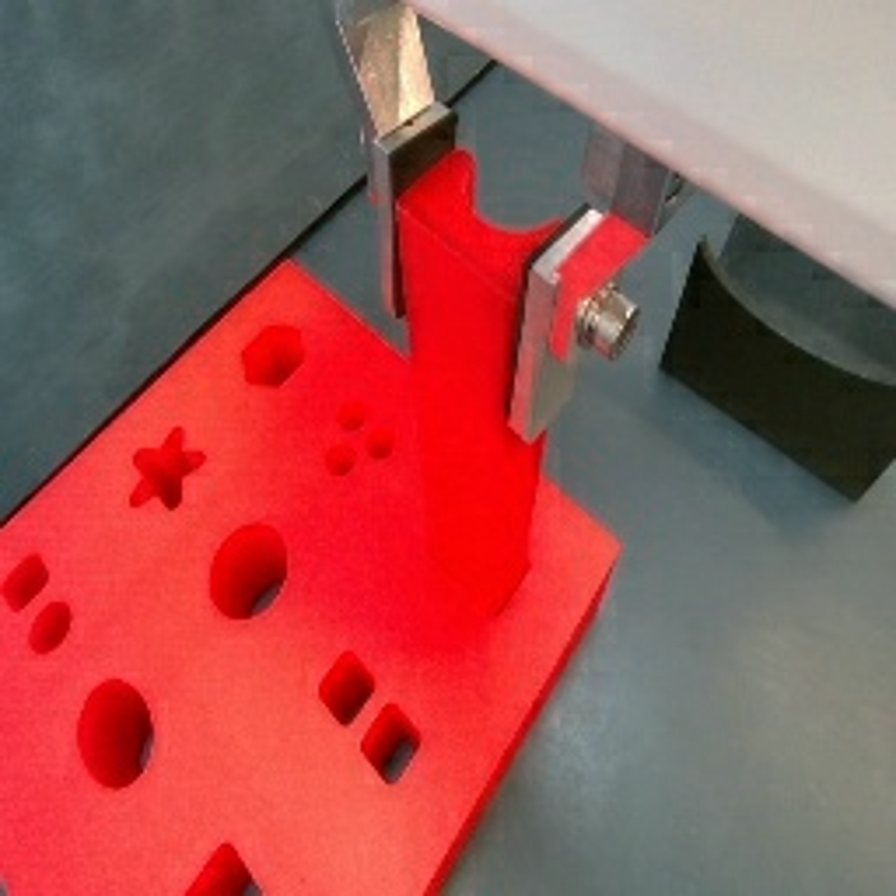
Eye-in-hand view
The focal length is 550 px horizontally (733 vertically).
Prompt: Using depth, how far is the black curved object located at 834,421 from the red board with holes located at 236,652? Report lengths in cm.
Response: 30.0

